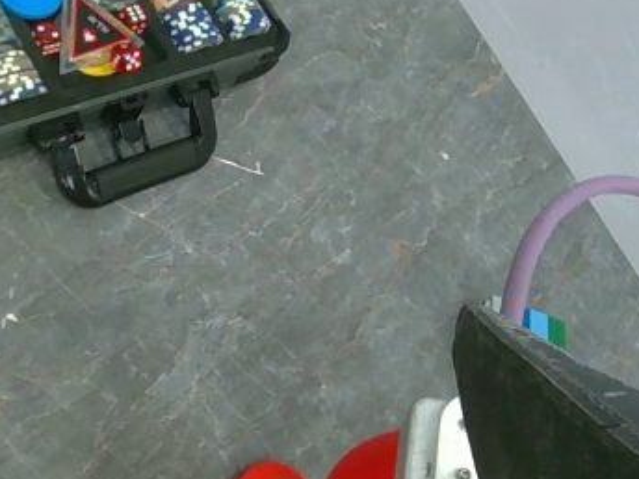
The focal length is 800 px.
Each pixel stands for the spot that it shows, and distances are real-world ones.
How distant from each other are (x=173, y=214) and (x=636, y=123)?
0.490m

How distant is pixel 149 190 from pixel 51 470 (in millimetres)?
221

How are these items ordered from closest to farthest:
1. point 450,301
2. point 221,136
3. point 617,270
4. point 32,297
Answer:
point 32,297 < point 221,136 < point 450,301 < point 617,270

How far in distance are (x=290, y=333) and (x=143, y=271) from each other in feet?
0.403

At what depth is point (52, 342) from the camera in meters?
0.526

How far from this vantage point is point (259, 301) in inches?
24.30

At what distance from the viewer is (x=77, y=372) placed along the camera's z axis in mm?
526

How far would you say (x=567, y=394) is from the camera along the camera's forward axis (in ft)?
0.346

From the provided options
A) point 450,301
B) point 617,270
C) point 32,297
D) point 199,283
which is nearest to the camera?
point 32,297

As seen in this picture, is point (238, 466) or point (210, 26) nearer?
point (238, 466)

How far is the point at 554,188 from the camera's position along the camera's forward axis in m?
0.837

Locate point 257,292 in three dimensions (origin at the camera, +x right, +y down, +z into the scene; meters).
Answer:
(-0.050, 0.041, 0.619)

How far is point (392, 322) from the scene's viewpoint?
671 millimetres

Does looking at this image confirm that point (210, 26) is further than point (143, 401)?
Yes

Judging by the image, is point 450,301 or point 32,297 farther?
point 450,301

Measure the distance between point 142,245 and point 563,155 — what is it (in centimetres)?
50.6

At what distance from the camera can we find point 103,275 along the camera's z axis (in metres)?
0.563

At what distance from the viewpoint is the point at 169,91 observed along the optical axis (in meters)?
0.604

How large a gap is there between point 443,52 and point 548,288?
0.858ft

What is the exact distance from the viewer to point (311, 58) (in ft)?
2.455

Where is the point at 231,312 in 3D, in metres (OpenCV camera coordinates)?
(-0.068, 0.055, 0.601)

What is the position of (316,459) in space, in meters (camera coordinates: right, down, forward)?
(-0.004, 0.160, 0.588)

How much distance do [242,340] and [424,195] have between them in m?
0.241
